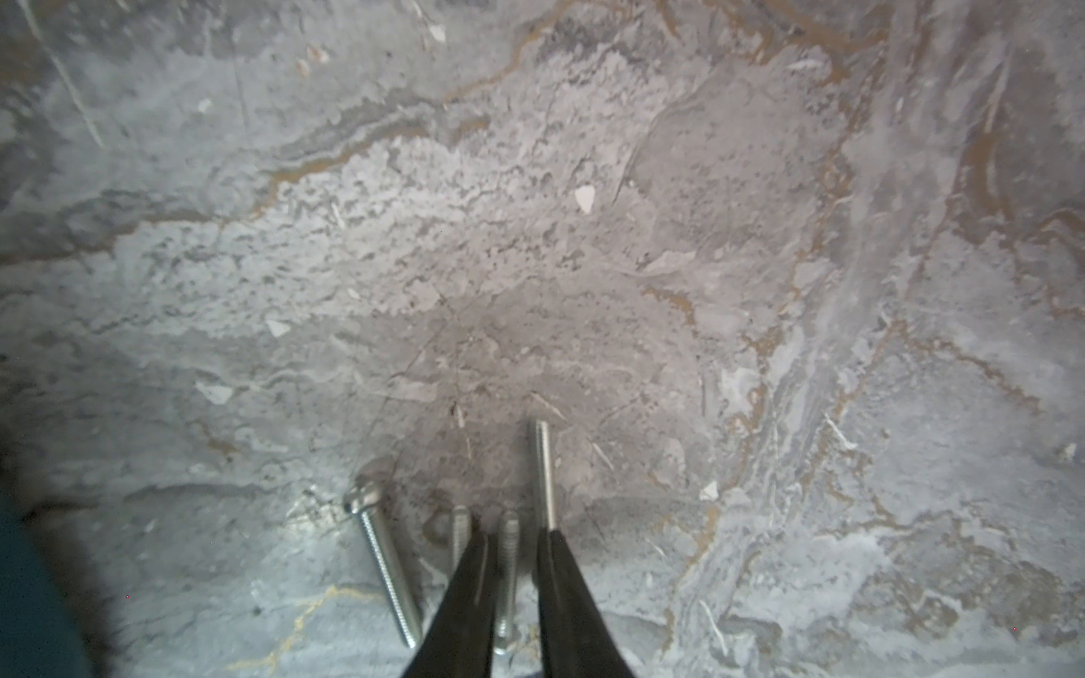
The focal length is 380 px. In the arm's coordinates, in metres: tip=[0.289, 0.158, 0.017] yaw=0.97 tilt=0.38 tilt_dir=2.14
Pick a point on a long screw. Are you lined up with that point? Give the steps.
Long screw: at (363, 498)
Spot straight below the gripper: (518, 529)
Offset right in the image ≈ -0.039 m
Offset up in the image ≈ 0.012 m
Image right, in the arm's axes = (cos(yaw), sin(yaw)) = (cos(0.97), sin(0.97)) = (0.565, 0.825)
Image up, in the arm's axes = (-sin(yaw), cos(yaw)) = (-0.825, 0.565)
Move = offset right × image right + offset up × image up = -0.039 × (0.565, 0.825) + 0.012 × (-0.825, 0.565) = (-0.032, -0.025) m
New position = tip + move = (0.289, 0.158) + (-0.032, -0.025) = (0.257, 0.133) m
Distance to move = √((-0.032)² + (-0.025)²) = 0.041 m
Lined up (within 0.02 m)? 0.041 ≥ 0.02, so no
